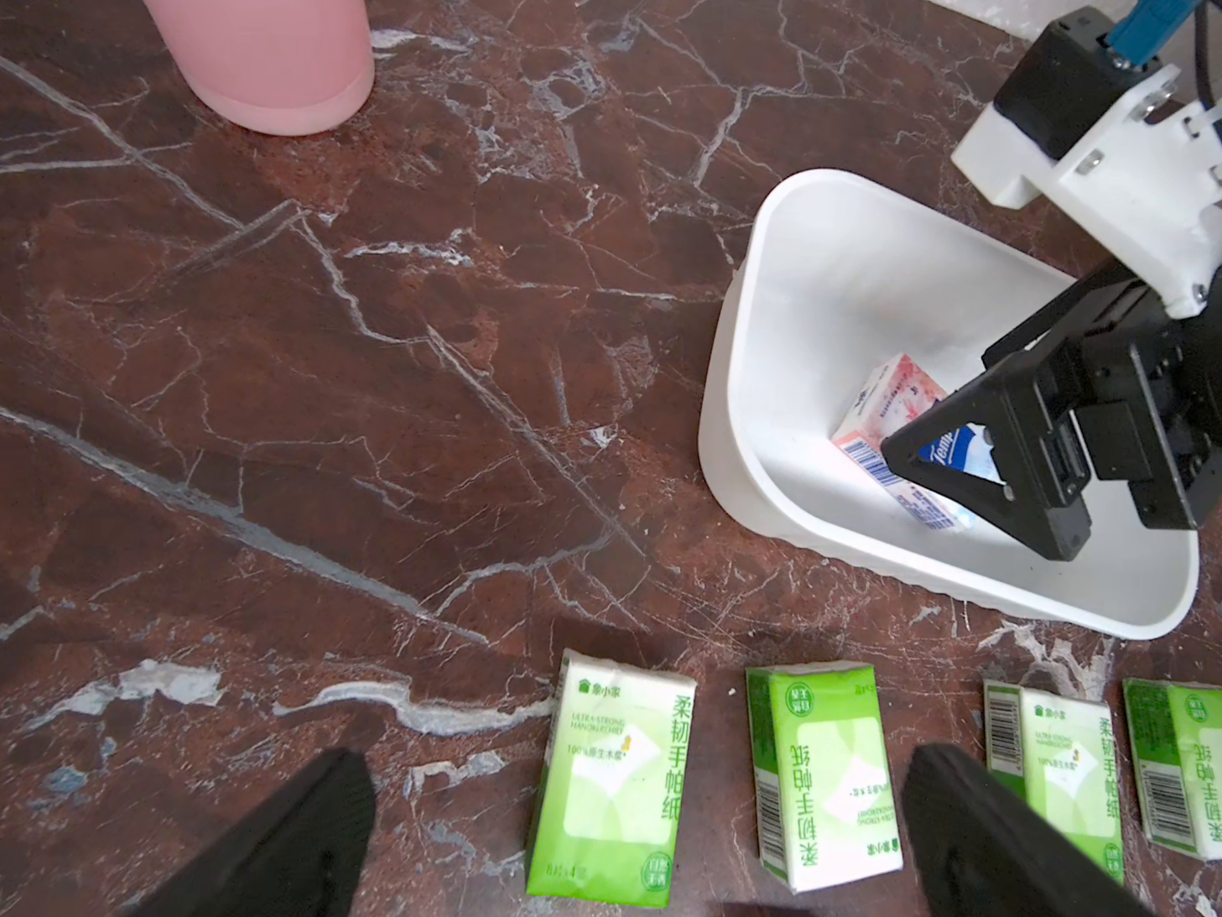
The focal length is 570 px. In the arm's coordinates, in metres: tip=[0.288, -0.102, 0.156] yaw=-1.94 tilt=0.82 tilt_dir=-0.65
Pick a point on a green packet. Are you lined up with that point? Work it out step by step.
Green packet: at (603, 830)
Spot straight below the gripper: (535, 700)
Offset right in the picture ≈ 0.022 m
Offset up in the picture ≈ -0.039 m
Picture right, in the arm's axes = (cos(yaw), sin(yaw)) = (cos(-1.94), sin(-1.94)) = (-0.361, -0.933)
Picture up, in the arm's axes = (-sin(yaw), cos(yaw)) = (0.933, -0.361)
Move = offset right · picture right + offset up · picture up = 0.022 · (-0.361, -0.933) + (-0.039) · (0.933, -0.361) = (-0.044, -0.006) m
Goal = tip + move = (0.288, -0.102) + (-0.044, -0.006) = (0.244, -0.108) m
Distance to move = √((-0.044)² + (-0.006)²) = 0.044 m
Lined up (within 0.02 m)? 0.044 ≥ 0.02, so no
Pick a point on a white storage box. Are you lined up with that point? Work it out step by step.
White storage box: at (866, 278)
Spot straight below the gripper: (535, 700)
Offset right in the picture ≈ 0.163 m
Offset up in the picture ≈ 0.195 m
Picture right, in the arm's axes = (cos(yaw), sin(yaw)) = (cos(-1.94), sin(-1.94)) = (-0.361, -0.933)
Picture up, in the arm's axes = (-sin(yaw), cos(yaw)) = (0.933, -0.361)
Move = offset right · picture right + offset up · picture up = 0.163 · (-0.361, -0.933) + 0.195 · (0.933, -0.361) = (0.123, -0.222) m
Goal = tip + move = (0.288, -0.102) + (0.123, -0.222) = (0.411, -0.324) m
Distance to move = √(0.123² + (-0.222)²) = 0.254 m
Lined up (within 0.02 m)? 0.254 ≥ 0.02, so no
